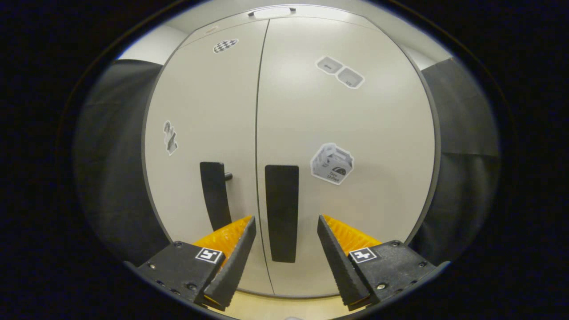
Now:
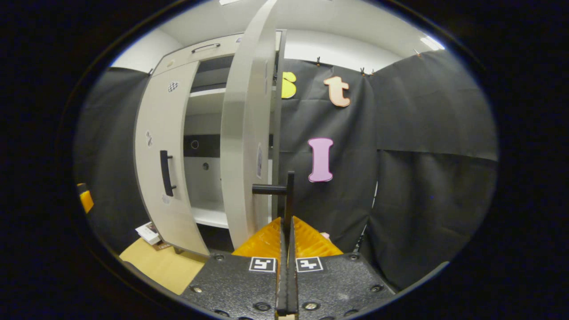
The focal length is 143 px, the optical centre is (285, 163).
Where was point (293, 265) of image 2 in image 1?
on the gripper
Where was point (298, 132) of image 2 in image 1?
hidden
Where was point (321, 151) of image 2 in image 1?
hidden
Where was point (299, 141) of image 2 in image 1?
hidden
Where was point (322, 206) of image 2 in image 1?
hidden
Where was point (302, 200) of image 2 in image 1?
hidden
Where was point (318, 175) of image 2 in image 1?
hidden
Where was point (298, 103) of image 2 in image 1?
hidden
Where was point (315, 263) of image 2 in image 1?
on the gripper
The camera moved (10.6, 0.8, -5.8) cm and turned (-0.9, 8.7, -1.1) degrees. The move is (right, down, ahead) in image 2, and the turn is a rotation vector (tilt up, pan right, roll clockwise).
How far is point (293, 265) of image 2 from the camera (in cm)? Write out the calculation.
Same point in image 1: it moves with the camera, so can't triangulate
Estimated depth ≈ 6.3 cm
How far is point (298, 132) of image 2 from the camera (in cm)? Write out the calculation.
Same point in image 1: hidden, so can't triangulate
Estimated depth ≈ 63.7 cm
